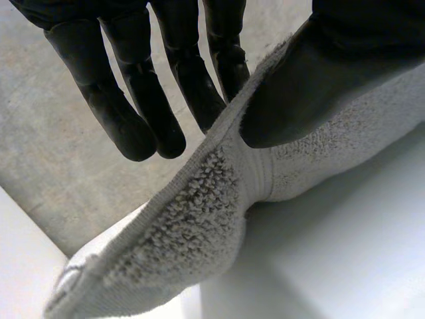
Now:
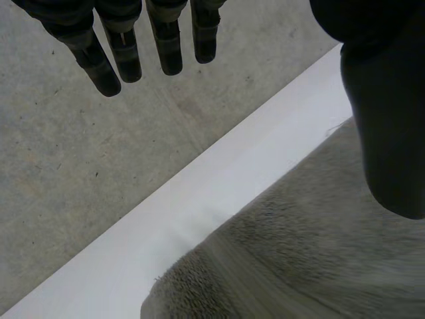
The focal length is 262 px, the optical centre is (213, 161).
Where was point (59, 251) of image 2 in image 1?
[140, 193]
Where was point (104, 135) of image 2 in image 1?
[178, 108]
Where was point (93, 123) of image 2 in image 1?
[171, 98]
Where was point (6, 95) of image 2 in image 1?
[113, 73]
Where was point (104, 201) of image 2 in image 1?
[174, 160]
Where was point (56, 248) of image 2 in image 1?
[139, 191]
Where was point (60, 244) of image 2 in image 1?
[141, 188]
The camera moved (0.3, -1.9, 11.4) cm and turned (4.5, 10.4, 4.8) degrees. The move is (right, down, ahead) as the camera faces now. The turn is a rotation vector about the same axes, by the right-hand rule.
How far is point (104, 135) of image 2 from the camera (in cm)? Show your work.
Same point in image 1: (178, 108)
Lens distortion: small
Without the rotation = (178, 108) rotated by (-4.5, -10.4, -4.8) degrees = (125, 133)
Disparity in x = 125 - 104 = 21 px
Pixels from centre = 125 - 213 = -88 px
Depth = (focal length × move right - pixels from centre × move ahead) / disparity = (262 × 0.3 - (-88) × 11.4) / 21 = (78.6 - (-1003.2)) / 21 = 1081.8 / 21 = 51.5 cm
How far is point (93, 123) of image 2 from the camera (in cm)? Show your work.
Same point in image 1: (171, 98)
Lens distortion: small
Without the rotation = (171, 98) rotated by (-4.5, -10.4, -4.8) degrees = (117, 123)
Disparity in x = 117 - 93 = 24 px
Pixels from centre = 117 - 213 = -96 px
Depth = (focal length × move right - pixels from centre × move ahead) / disparity = (262 × 0.3 - (-96) × 11.4) / 24 = (78.6 - (-1094.4)) / 24 = 1173 / 24 = 48.9 cm
